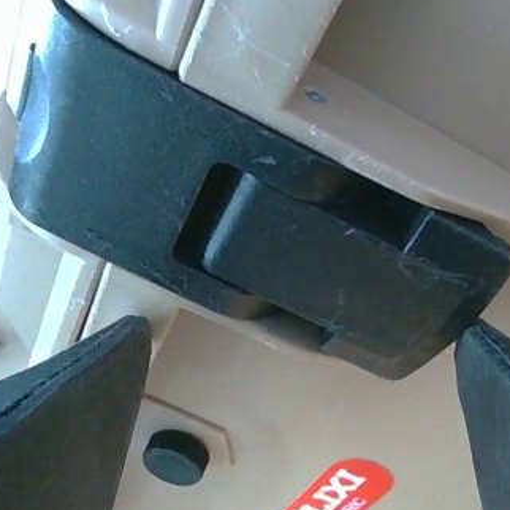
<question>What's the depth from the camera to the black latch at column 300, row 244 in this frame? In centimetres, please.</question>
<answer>about 12cm</answer>
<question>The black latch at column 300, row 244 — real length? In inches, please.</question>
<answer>about 4in</answer>
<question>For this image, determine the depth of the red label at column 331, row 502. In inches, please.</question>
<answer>about 9in</answer>
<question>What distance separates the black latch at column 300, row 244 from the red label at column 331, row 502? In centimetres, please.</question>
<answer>about 15cm</answer>
